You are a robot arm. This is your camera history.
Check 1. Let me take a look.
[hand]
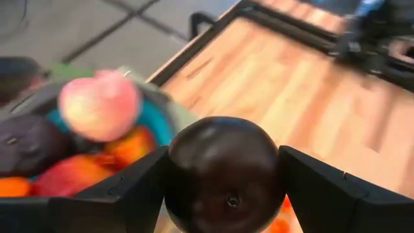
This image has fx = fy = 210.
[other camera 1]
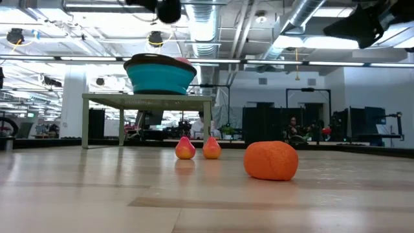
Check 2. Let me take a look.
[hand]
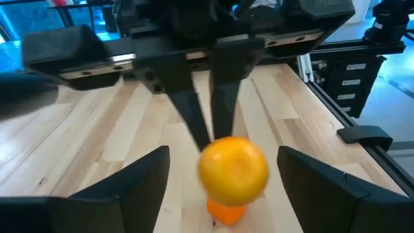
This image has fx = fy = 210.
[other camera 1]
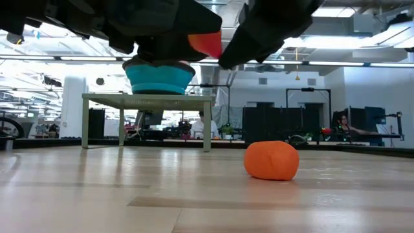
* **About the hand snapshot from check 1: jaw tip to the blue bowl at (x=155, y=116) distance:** 15.6 centimeters
